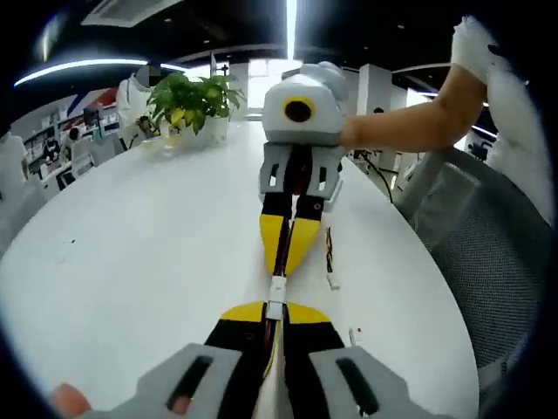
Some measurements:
Prompt: Estimate depth: the white JST connector near x=275, y=289. Tell me briefly.
Response: In this image, the depth of the white JST connector near x=275, y=289 is roughly 12.6 cm.

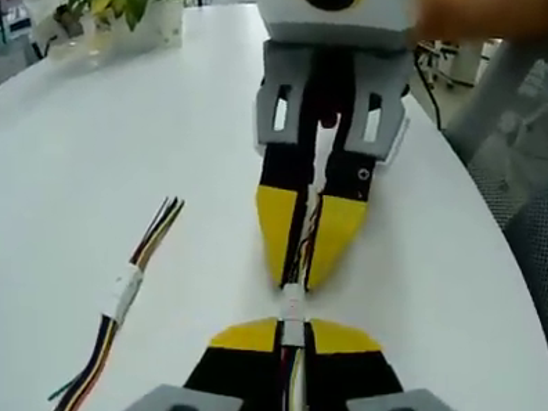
Prompt: Estimate depth: the spot at x=428, y=312. Tell me briefly.
Response: In this image, the depth of the spot at x=428, y=312 is roughly 13.7 cm.

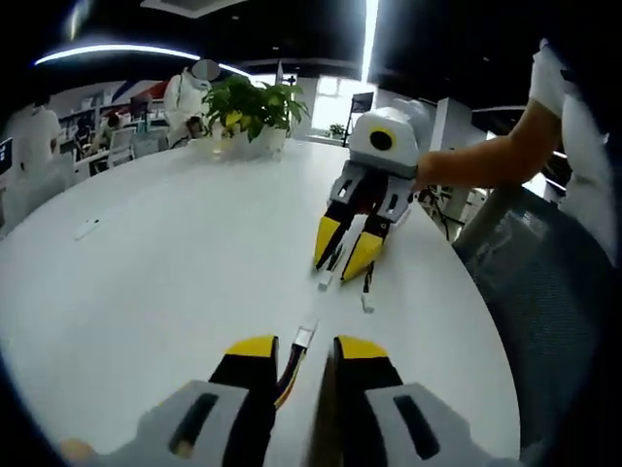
Prompt: Estimate depth: the potted plant near x=251, y=112. Tell me briefly.
Response: In this image, the depth of the potted plant near x=251, y=112 is roughly 54.1 cm.

